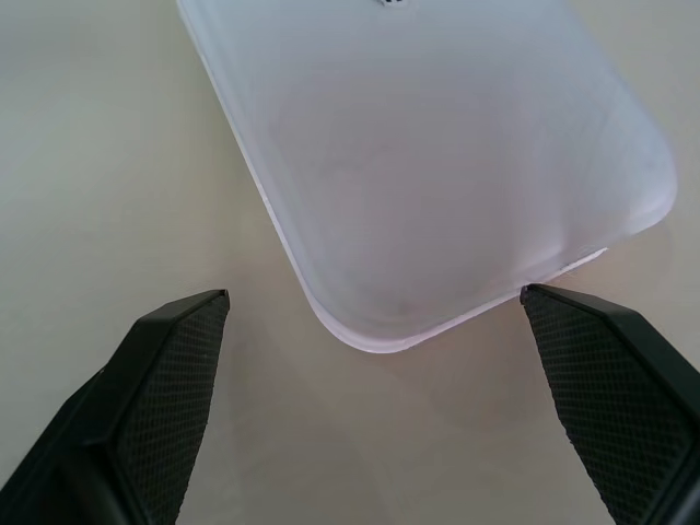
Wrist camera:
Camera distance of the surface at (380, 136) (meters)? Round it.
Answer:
Approximately 0.11 meters
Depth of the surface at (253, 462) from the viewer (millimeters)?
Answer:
Approximately 89 millimeters
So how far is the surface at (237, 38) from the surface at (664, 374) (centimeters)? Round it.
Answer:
Approximately 12 centimeters
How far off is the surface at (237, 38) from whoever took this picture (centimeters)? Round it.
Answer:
Approximately 11 centimeters
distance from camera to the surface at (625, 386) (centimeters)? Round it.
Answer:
Approximately 7 centimeters
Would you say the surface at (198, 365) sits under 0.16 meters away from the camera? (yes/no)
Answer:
Yes
